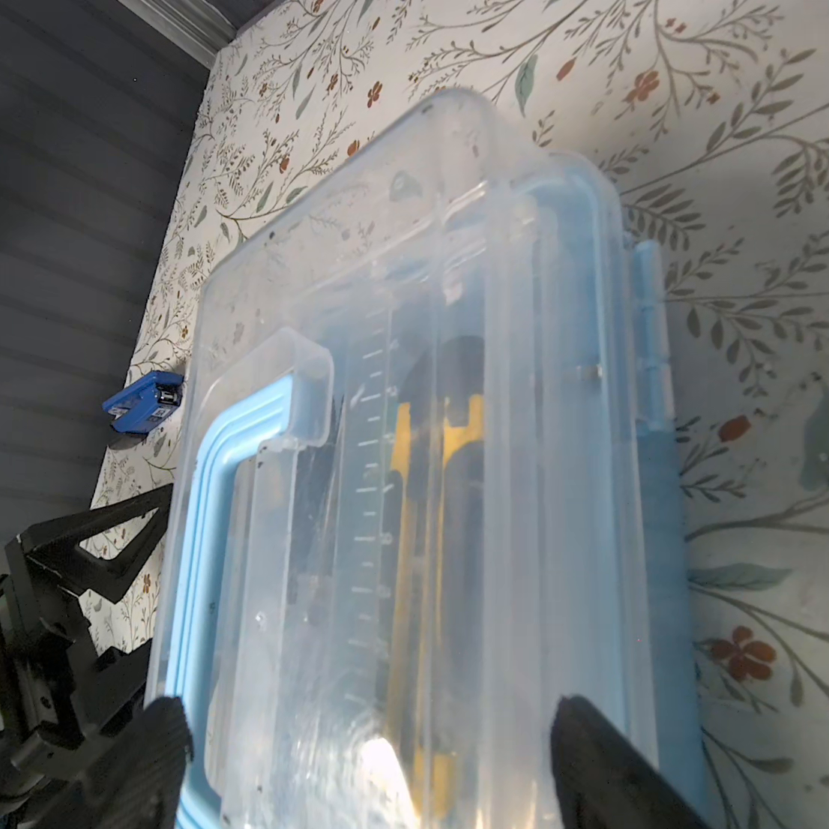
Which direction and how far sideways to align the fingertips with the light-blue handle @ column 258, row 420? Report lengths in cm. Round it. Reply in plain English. The side offset from the fingertips to the light-blue handle @ column 258, row 420 works out to 4 centimetres to the left.
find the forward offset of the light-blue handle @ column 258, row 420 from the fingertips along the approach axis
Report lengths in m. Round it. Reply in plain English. Ignoring sideways offset, the light-blue handle @ column 258, row 420 is ahead of the fingertips along the gripper's pointing direction by 0.10 metres.
